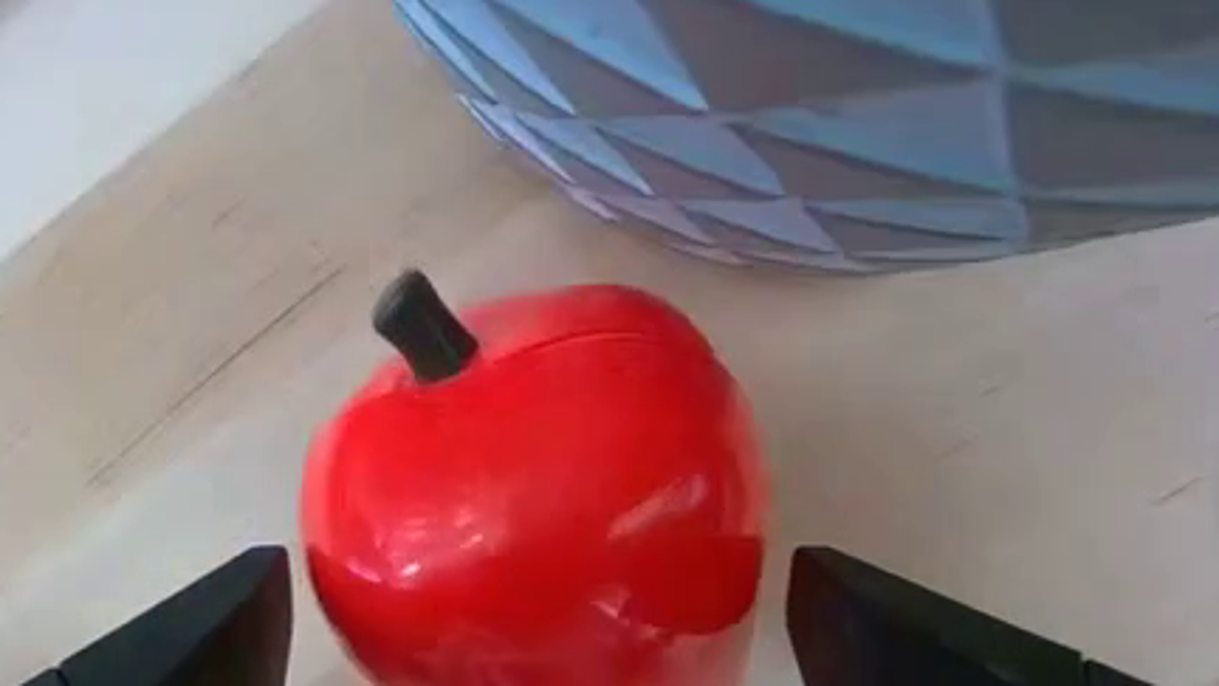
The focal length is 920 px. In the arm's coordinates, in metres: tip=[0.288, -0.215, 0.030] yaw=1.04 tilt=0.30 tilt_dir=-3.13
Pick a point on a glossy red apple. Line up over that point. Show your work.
Glossy red apple: pixel (534, 551)
Spot straight below the gripper: (566, 582)
Gap right in the image: about -0.002 m
Gap up in the image: about 0.009 m
Image right, in the arm's axes = (cos(yaw), sin(yaw)) = (cos(1.04), sin(1.04)) = (0.506, 0.862)
Image up, in the arm's axes = (-sin(yaw), cos(yaw)) = (-0.862, 0.506)
Move = gap right * image right + gap up * image up = -0.002 * (0.506, 0.862) + 0.009 * (-0.862, 0.506) = (-0.009, 0.003) m
Goal = tip + move = (0.288, -0.215) + (-0.009, 0.003) = (0.279, -0.212) m
Length of the move = sqrt((-0.009)^2 + 0.003^2) = 0.009 m
Lined up before the move (within 0.02 m)? 0.009 < 0.02, so yes
